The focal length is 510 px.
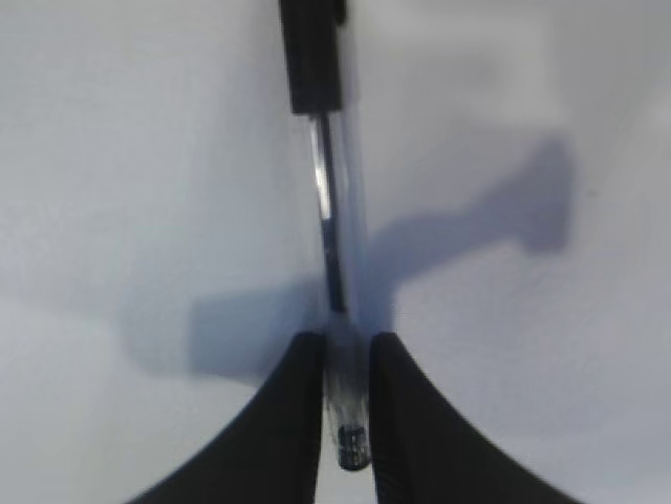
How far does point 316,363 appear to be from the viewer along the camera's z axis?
104 millimetres

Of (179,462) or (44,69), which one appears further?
(179,462)

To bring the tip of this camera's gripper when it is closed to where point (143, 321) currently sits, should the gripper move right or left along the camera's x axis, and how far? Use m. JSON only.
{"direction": "left", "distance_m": 0.044}

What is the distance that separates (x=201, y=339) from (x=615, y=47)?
0.105 metres

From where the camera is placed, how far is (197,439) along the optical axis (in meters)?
0.119

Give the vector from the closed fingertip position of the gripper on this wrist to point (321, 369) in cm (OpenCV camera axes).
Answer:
(-0.5, -0.3, -1.0)

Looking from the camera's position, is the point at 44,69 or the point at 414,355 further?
the point at 414,355

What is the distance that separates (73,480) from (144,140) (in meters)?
0.080

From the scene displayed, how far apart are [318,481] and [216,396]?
0.033 metres

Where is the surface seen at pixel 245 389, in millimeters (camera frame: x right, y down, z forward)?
(-20, 35, 117)

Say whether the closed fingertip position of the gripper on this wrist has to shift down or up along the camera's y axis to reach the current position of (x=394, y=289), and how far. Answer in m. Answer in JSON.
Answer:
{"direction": "up", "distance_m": 0.020}

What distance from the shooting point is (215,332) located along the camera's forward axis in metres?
0.113

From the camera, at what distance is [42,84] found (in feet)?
0.321

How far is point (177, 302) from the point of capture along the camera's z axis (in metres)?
0.111

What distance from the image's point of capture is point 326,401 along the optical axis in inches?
4.69

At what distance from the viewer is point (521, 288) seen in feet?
0.383

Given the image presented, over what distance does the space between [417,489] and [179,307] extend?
0.066 metres

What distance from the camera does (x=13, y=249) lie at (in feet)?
0.344

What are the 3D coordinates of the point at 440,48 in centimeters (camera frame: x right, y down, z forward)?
(2.1, -3.7, 10.2)

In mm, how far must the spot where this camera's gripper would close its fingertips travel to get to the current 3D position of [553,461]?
58

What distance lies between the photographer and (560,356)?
12.2 cm

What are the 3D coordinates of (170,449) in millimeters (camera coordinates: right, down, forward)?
(-38, 49, 119)

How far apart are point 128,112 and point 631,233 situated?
10.9 centimetres

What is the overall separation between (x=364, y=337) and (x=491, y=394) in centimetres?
3.5
